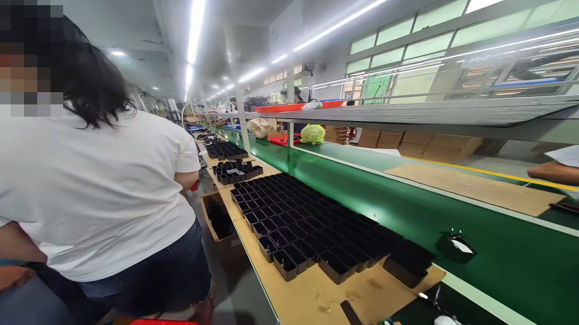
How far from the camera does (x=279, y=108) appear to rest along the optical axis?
2.656 ft

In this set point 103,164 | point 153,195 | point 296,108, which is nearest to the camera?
point 103,164

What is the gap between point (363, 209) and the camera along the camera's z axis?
0.692 m

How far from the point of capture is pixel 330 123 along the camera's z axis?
2.823ft

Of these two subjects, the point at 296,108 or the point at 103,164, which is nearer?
the point at 103,164

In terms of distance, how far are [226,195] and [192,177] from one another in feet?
0.737

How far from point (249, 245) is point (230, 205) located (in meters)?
0.210

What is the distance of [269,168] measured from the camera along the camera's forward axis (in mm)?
974

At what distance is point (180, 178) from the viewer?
18.03 inches

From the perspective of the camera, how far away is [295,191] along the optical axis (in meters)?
0.683

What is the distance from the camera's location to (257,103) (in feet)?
4.283

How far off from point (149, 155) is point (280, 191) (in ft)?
1.665

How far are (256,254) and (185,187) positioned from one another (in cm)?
35.8

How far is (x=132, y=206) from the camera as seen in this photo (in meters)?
0.282

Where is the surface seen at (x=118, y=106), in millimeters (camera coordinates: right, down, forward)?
(-348, -157, 242)

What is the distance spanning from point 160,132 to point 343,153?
67.88 inches

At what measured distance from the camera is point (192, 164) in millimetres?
453

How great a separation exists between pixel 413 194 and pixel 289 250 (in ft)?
2.137

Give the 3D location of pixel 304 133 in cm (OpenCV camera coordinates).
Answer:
(13.2, -37.3, 158.3)

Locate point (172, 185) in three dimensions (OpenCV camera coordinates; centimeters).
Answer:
(-32.6, 8.8, 37.9)

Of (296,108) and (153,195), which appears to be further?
(296,108)

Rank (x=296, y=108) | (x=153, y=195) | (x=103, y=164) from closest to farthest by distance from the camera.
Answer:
(x=103, y=164) < (x=153, y=195) < (x=296, y=108)
